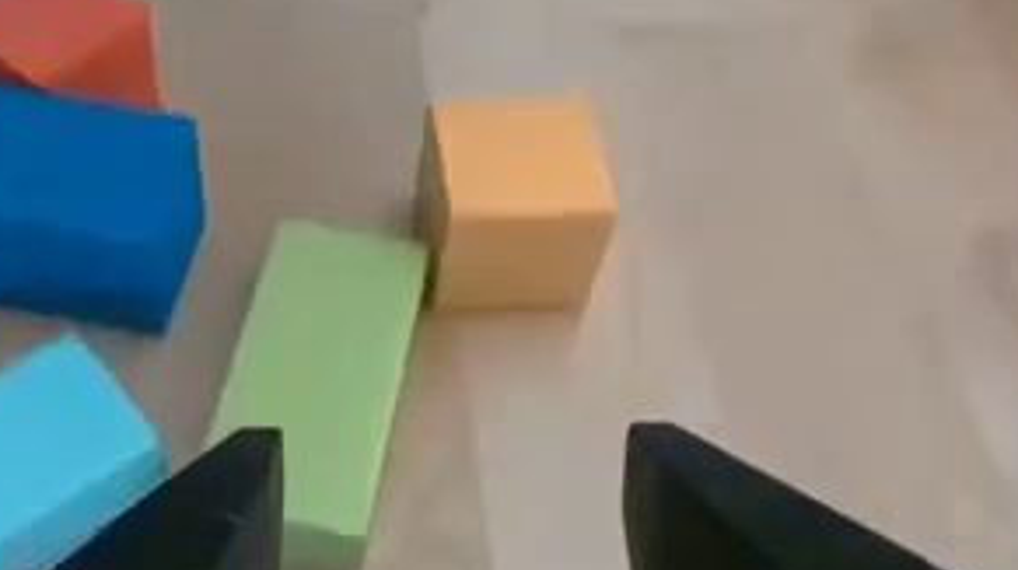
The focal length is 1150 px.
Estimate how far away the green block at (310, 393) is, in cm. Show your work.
Real span ≈ 2.9 cm
Endpoints: (227, 374), (394, 412)
Apparent span = √((394 - 227)² + (412 - 374)²) = 171 px
Depth = focal length · real span / apparent span = 1150 · 2.9 / 171 = 19.5 cm
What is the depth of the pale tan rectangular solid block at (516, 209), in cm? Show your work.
Real span ≈ 3.9 cm
Endpoints: (512, 98), (521, 307)
Apparent span = √((521 - 512)² + (307 - 98)²) = 209 px
Depth = focal length · real span / apparent span = 1150 · 3.9 / 209 = 21.5 cm
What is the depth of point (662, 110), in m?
0.257
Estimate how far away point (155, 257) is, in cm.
19.6
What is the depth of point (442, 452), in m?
0.201
